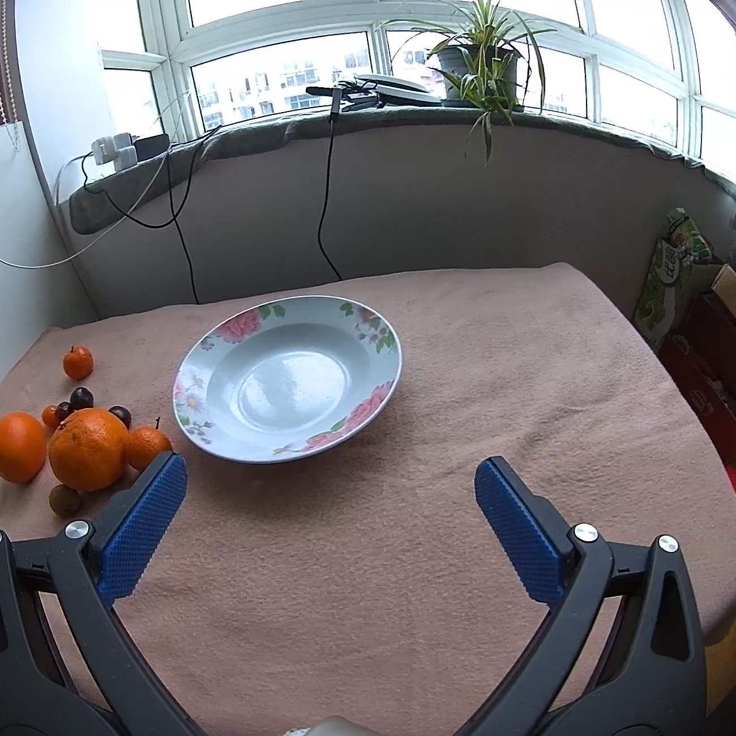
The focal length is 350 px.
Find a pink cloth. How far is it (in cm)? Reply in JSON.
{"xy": [349, 581], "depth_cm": 15.8}
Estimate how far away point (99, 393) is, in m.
0.317
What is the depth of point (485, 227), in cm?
48.5
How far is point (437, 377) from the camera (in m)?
0.266
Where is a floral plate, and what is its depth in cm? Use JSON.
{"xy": [290, 376], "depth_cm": 28.8}
